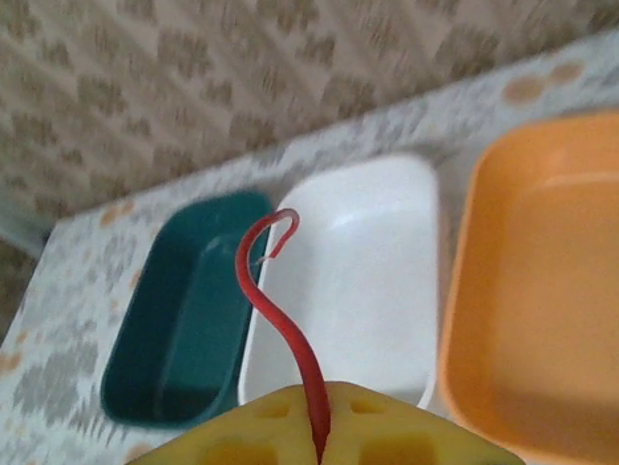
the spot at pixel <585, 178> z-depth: 41.3 centimetres.
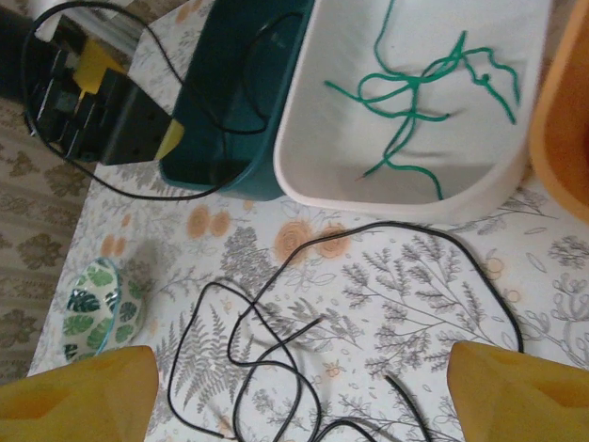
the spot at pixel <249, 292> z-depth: 33.9 centimetres.
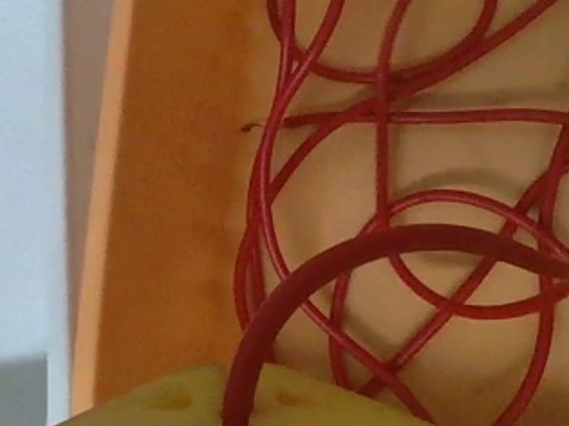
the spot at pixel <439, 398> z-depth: 18.8 centimetres.
